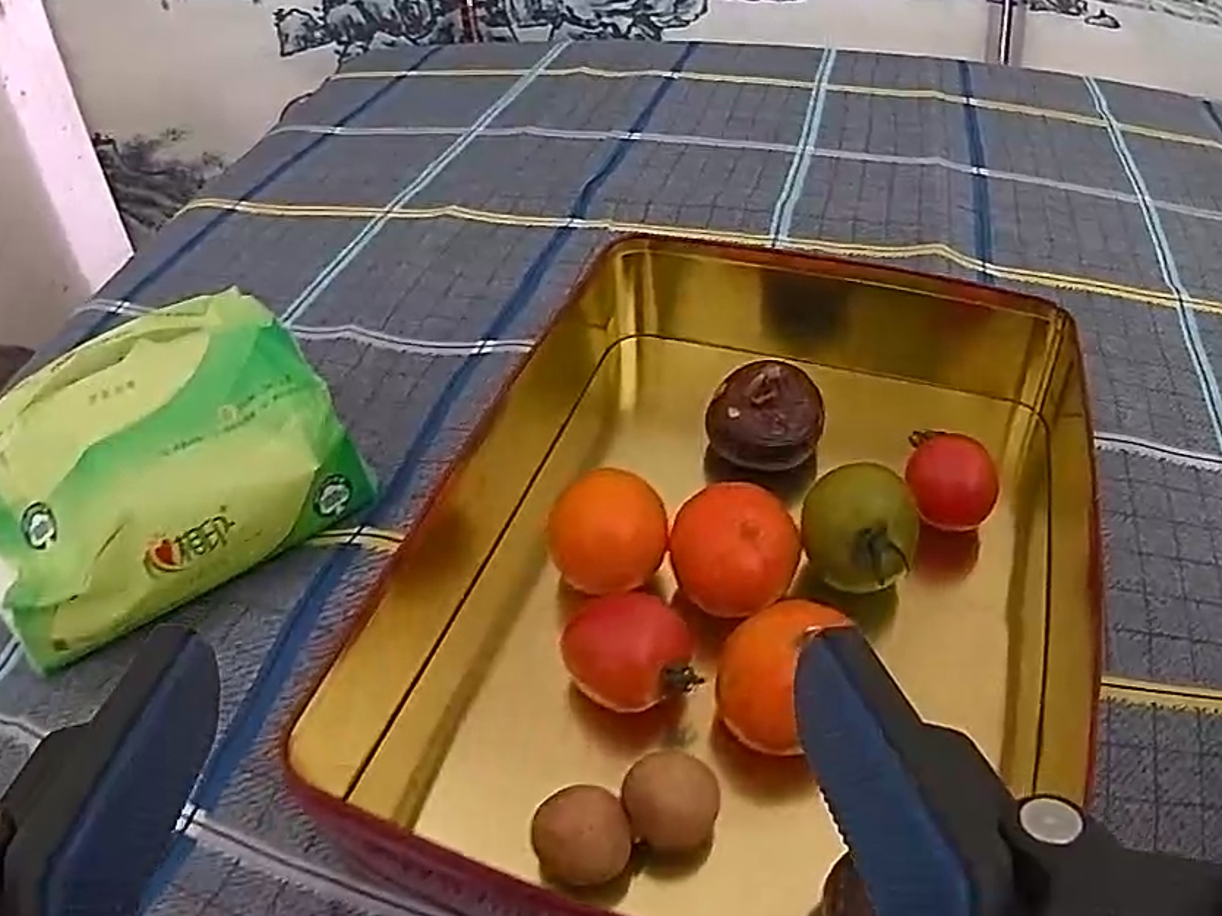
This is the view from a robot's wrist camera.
Operator: Determine the physical width of the red fruit at (628, 648).
(1) 0.7 inches
(2) 1.3 inches
Robot: 2
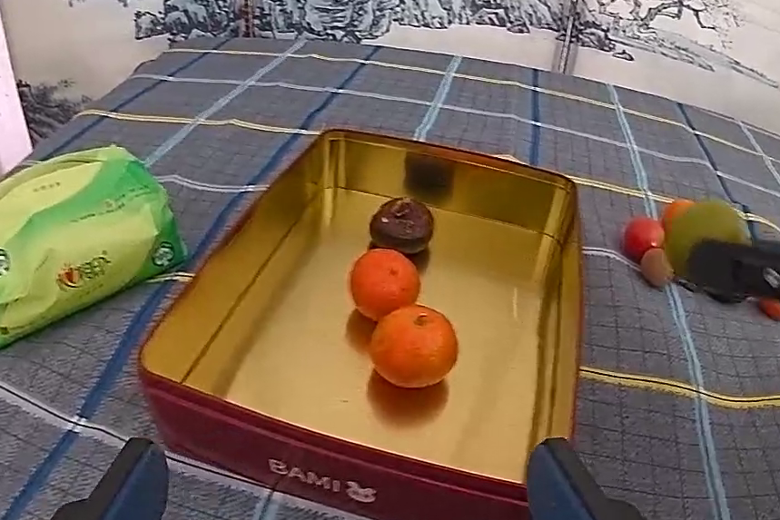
Operator: Determine the physical width of the orange at (415, 341).
(1) 1.6 inches
(2) 1.1 inches
(3) 2.3 inches
Robot: 1
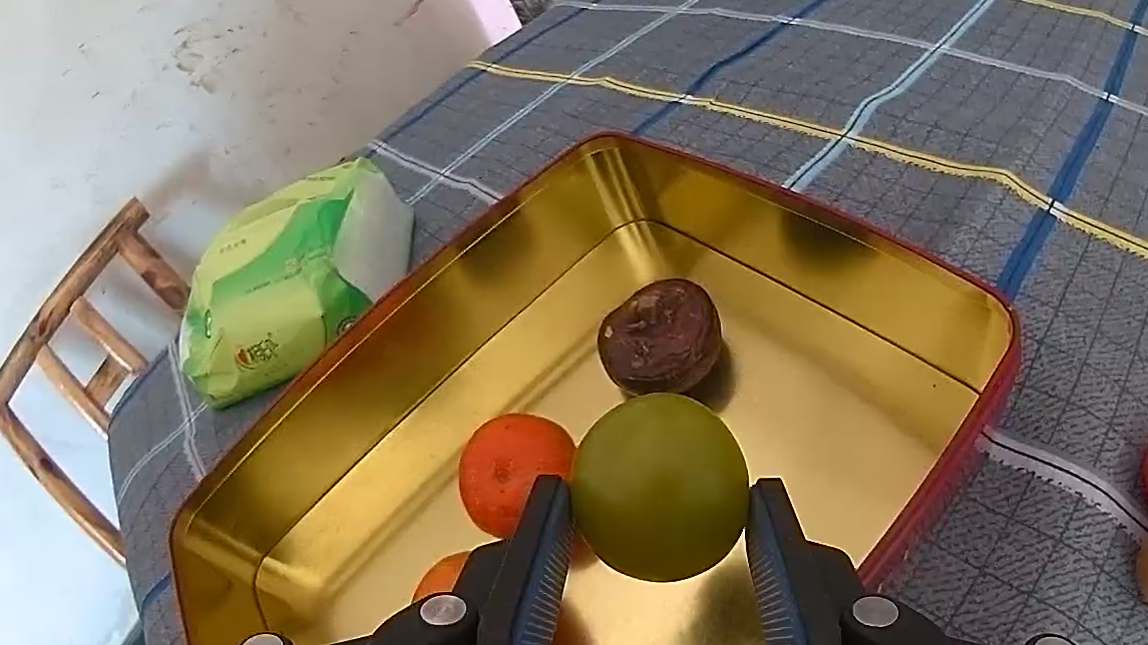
Operator: Determine the physical width of the green fruit at (661, 474).
(1) 1.3 inches
(2) 0.6 inches
(3) 0.3 inches
Robot: 1
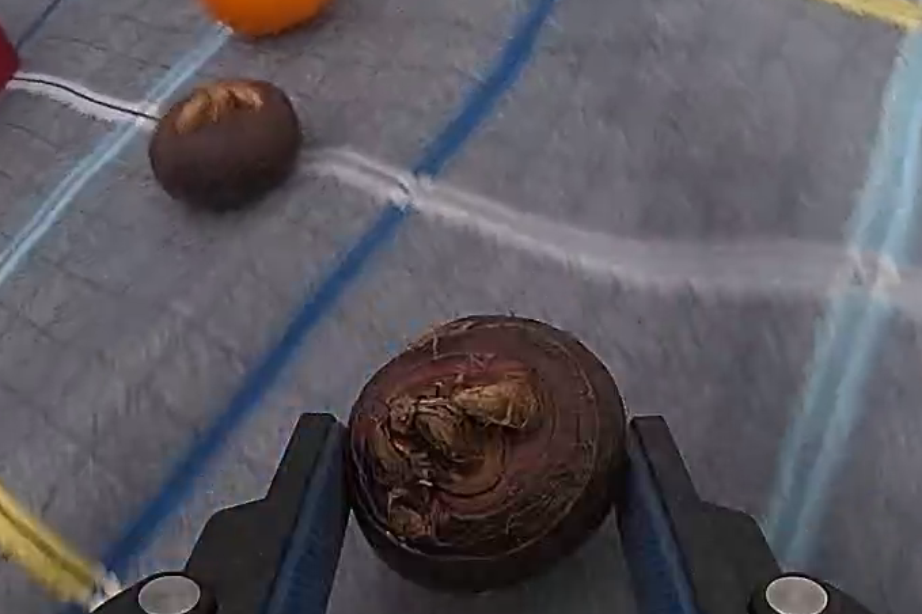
Operator: Determine the physical width of the dark brown fruit at (485, 447).
(1) 1.0 inches
(2) 1.5 inches
(3) 3.7 inches
(4) 2.4 inches
Robot: 2
